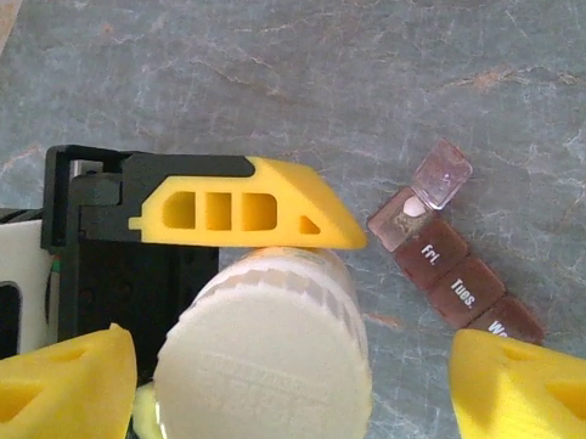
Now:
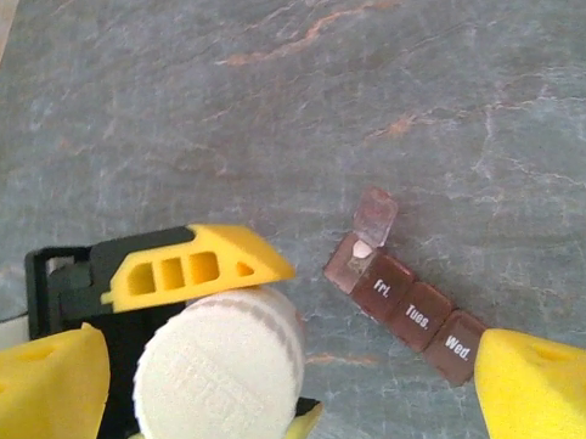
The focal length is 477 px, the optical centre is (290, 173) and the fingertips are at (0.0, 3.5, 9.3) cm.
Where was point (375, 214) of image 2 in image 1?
[442, 173]
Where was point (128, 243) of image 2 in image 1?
[169, 163]
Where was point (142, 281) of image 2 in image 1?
[180, 212]
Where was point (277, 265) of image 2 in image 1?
[350, 230]
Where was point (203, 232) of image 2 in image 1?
[264, 170]
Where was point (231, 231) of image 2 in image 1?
[298, 175]
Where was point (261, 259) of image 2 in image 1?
[331, 218]
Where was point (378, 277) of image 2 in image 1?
[428, 242]
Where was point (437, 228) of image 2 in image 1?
[505, 202]
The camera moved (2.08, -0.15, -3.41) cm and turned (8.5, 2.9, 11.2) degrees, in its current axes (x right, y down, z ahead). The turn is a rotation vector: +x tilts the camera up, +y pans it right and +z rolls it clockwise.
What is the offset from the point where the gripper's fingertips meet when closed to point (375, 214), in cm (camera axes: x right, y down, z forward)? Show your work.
Same point in image 1: (442, 173)
Lens distortion: small
With the camera's turn undone = (442, 173) rotated by (-8.5, -2.9, -11.2) degrees = (421, 216)
Parallax in x = 421 - 375 = 46 px
Pixels from centre = 421 - 290 = 131 px
Depth = (focal length * move right - pixels from centre * move ahead) / parallax = (477 * 2.08 - 131 * (-3.41)) / 46 = (992.16 - (-446.71)) / 46 = 1438.87 / 46 = 31.3 cm
Right of the camera = (x - centre x) * depth / focal length = (375 - 290) * 31.3 / 477 = 5.6 cm
Down from the camera = (y - centre y) * depth / focal length = (214 - 173) * 31.3 / 477 = 2.7 cm
Offset = (right, down, depth) - fingertips = (5.6, 2.7, 31.3) - (0.0, 3.5, 9.3) = (5.6, -0.8, 22.0) cm
Between the fingers? no
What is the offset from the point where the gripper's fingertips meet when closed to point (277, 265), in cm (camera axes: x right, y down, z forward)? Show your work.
Same point in image 1: (350, 230)
Lens distortion: small
With the camera's turn undone = (350, 230) rotated by (-8.5, -2.9, -11.2) degrees = (344, 292)
Parallax in x = 344 - 277 = 67 px
Pixels from centre = 344 - 290 = 54 px
Depth = (focal length * move right - pixels from centre * move ahead) / parallax = (477 * 2.08 - 54 * (-3.41)) / 67 = (992.16 - (-184.14)) / 67 = 1176.3 / 67 = 17.6 cm
Right of the camera = (x - centre x) * depth / focal length = (277 - 290) * 17.6 / 477 = -0.5 cm
Down from the camera = (y - centre y) * depth / focal length = (265 - 173) * 17.6 / 477 = 3.4 cm
Offset = (right, down, depth) - fingertips = (-0.5, 3.4, 17.6) - (0.0, 3.5, 9.3) = (-0.5, -0.1, 8.3) cm
Between the fingers? no
